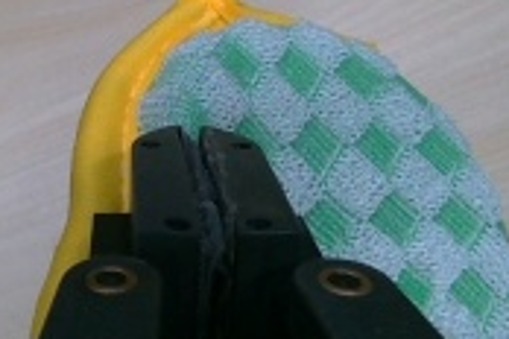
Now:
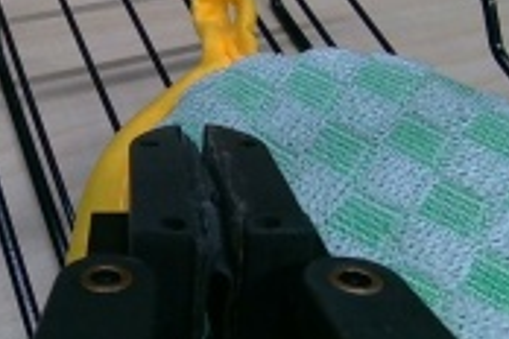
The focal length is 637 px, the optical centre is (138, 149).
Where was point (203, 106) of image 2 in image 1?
moved
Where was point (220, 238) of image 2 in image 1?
on the gripper
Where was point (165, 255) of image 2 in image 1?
on the gripper
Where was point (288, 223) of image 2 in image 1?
on the gripper
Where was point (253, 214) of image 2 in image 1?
on the gripper
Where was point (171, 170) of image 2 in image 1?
on the gripper
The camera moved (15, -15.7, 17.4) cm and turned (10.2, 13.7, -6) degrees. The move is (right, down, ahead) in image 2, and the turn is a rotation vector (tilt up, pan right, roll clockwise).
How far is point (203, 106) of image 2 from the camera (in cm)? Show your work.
Match in image 1: it moved, so can't triangulate
Estimated depth: about 13.9 cm
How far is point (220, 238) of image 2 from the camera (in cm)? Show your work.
Match in image 1: it moves with the camera, so can't triangulate
Estimated depth: about 8.8 cm
